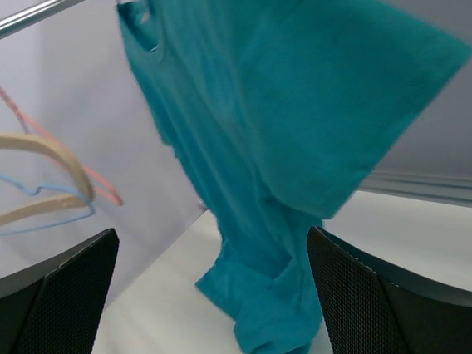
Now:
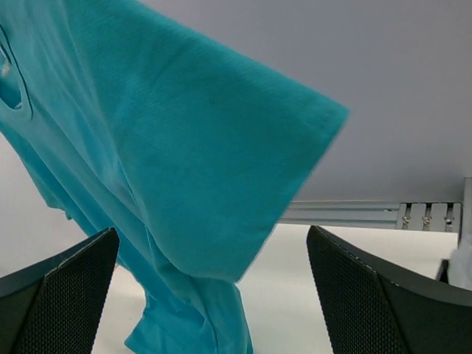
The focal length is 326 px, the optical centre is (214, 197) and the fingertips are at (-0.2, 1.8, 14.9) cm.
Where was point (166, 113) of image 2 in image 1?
[288, 52]
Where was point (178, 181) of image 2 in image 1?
[289, 116]
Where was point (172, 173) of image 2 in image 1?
[285, 108]
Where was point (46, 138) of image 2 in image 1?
[171, 79]
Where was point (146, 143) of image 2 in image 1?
[266, 79]
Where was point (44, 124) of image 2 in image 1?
[173, 65]
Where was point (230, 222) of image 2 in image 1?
[332, 158]
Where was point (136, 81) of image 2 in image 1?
[265, 23]
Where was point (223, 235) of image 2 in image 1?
[324, 170]
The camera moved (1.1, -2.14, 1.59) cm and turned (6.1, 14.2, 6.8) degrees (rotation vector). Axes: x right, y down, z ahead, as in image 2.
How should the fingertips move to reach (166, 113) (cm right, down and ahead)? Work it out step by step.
In image 1: (288, 52)
Lens distortion: small
Corrected for the turn = (288, 52) rotated by (-6.1, -14.2, -6.8) degrees = (190, 92)
Disparity in x = 190 - 166 = 24 px
Pixels from centre = 190 - 214 = -24 px
Depth = (focal length · move right - pixels from centre · move ahead) / disparity = (326 · 1.1 - (-24) · 1.59) / 24 = (358.6 - (-38.16)) / 24 = 396.76 / 24 = 16.5 cm
Right of the camera = (x - centre x) · depth / focal length = (166 - 214) · 16.5 / 326 = -2.4 cm
Down from the camera = (y - centre y) · depth / focal length = (113 - 197) · 16.5 / 326 = -4.3 cm
From the fingertips = (right, down, depth) - fingertips = (-2.4, -4.3, 16.5) - (-0.2, 1.8, 14.9) = (-2.2, -6.1, 1.6) cm
Between the fingers? no
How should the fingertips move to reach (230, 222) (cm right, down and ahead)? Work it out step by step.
In image 1: (332, 158)
Lens distortion: small
Corrected for the turn = (332, 158) rotated by (-6.1, -14.2, -6.8) degrees = (243, 186)
Disparity in y = 186 - 222 = -36 px
Pixels from centre = 186 - 197 = -11 px
Depth = (focal length · move down - pixels from centre · move ahead) / disparity = (326 · (-2.14) - (-11) · 1.59) / (-36) = (-697.64 - (-17.49)) / (-36) = -680.15 / (-36) = 18.9 cm
Right of the camera = (x - centre x) · depth / focal length = (230 - 214) · 18.9 / 326 = 0.9 cm
Down from the camera = (y - centre y) · depth / focal length = (222 - 197) · 18.9 / 326 = 1.4 cm
From the fingertips = (right, down, depth) - fingertips = (0.9, 1.4, 18.9) - (-0.2, 1.8, 14.9) = (1.1, -0.4, 4.0) cm
Between the fingers? no
